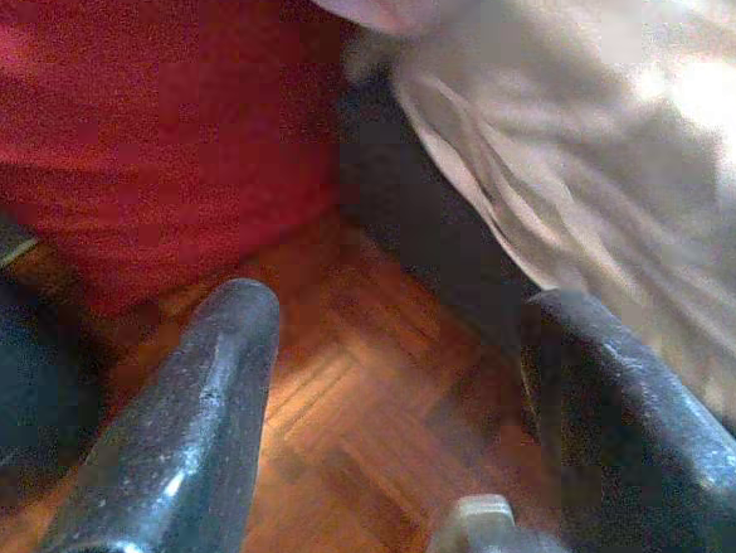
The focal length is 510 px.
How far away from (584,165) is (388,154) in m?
0.196

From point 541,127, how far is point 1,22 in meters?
0.335

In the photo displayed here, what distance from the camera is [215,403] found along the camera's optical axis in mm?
62

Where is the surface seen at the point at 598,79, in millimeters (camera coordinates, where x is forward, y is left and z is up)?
(273, -123, 105)

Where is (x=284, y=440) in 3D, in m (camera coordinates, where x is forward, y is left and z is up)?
(0.584, 0.097, -0.189)

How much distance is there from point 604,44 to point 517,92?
0.178 feet

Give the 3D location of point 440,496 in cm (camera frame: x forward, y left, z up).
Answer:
(56.0, -8.0, -24.4)

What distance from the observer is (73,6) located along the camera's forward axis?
1.053 ft

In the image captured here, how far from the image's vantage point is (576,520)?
2.99 inches

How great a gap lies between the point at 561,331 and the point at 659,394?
0.068ft

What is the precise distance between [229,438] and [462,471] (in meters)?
0.557

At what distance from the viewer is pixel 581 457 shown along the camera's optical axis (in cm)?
7.5

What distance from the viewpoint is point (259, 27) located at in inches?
15.95

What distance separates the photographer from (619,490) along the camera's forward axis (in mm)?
66

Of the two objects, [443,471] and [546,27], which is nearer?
[546,27]

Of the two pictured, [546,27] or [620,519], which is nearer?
[620,519]

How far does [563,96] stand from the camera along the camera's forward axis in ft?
0.951

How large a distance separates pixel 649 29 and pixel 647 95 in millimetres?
32

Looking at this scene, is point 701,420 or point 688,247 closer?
point 701,420

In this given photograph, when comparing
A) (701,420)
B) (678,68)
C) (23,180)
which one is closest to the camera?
(701,420)

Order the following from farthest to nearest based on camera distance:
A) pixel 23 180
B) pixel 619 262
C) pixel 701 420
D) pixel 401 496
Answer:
1. pixel 401 496
2. pixel 23 180
3. pixel 619 262
4. pixel 701 420

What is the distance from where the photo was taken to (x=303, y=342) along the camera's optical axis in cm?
63.1

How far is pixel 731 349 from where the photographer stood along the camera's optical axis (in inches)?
12.01
